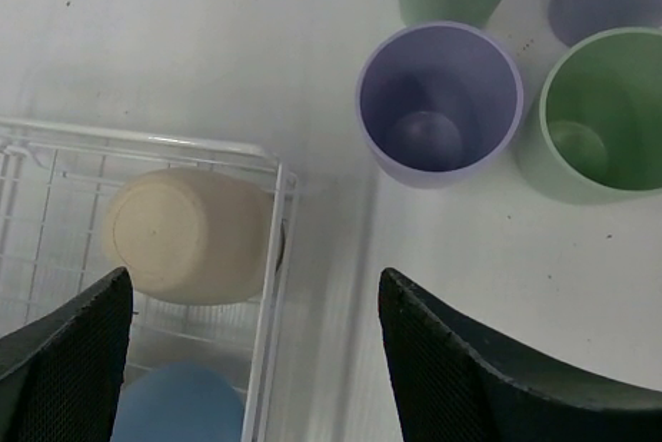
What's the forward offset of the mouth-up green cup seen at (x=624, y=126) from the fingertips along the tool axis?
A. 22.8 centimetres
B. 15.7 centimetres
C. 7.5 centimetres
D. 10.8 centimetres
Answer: B. 15.7 centimetres
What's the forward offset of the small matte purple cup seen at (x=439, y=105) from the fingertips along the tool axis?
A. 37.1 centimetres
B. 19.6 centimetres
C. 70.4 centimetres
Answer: B. 19.6 centimetres
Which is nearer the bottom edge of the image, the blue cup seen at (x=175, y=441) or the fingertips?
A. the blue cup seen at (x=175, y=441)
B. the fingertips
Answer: A. the blue cup seen at (x=175, y=441)
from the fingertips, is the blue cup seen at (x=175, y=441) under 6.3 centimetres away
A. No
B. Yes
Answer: A. No
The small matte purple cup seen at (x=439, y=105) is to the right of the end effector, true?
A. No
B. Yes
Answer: B. Yes
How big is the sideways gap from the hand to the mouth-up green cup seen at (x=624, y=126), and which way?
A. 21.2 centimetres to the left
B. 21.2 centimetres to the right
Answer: B. 21.2 centimetres to the right
